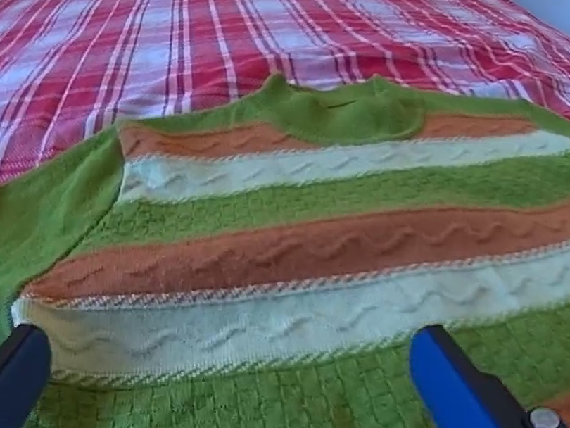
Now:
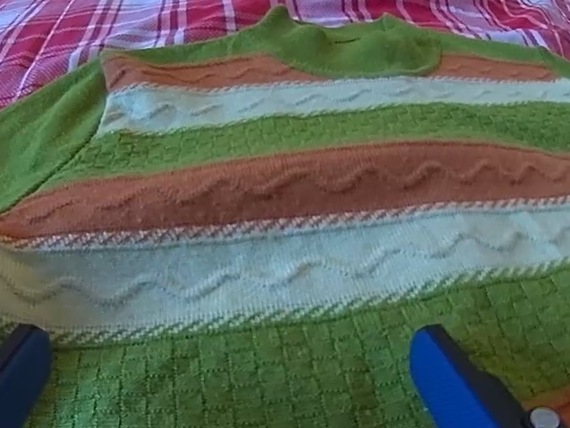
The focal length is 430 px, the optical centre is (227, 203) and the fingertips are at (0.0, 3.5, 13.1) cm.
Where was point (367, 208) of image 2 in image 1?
[351, 271]
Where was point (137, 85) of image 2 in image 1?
[151, 155]
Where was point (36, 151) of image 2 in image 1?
[64, 215]
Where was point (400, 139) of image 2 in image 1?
[381, 207]
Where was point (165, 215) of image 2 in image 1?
[183, 280]
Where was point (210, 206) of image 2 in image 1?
[220, 273]
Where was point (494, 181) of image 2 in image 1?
[463, 242]
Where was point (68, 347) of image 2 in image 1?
[105, 389]
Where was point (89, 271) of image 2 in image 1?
[120, 326]
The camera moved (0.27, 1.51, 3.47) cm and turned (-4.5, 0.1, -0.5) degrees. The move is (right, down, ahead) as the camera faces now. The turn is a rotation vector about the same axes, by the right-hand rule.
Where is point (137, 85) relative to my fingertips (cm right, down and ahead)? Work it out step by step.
In image 1: (151, 155)
Lens distortion: too large to triangulate
Depth: about 24.5 cm
Right of the camera: about -5.3 cm
Down from the camera: about -7.0 cm
Offset = (right, down, depth) - fingertips = (-5.3, -7.0, 24.5) - (0.0, 3.5, 13.1) = (-5.3, -10.5, 11.4) cm
Between the fingers? no
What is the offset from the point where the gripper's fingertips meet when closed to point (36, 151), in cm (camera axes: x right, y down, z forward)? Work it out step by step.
In image 1: (64, 215)
Lens distortion: too large to triangulate
Depth: about 21.6 cm
Right of the camera: about -10.3 cm
Down from the camera: about -2.8 cm
Offset = (right, down, depth) - fingertips = (-10.3, -2.8, 21.6) - (0.0, 3.5, 13.1) = (-10.3, -6.3, 8.5) cm
Between the fingers? no
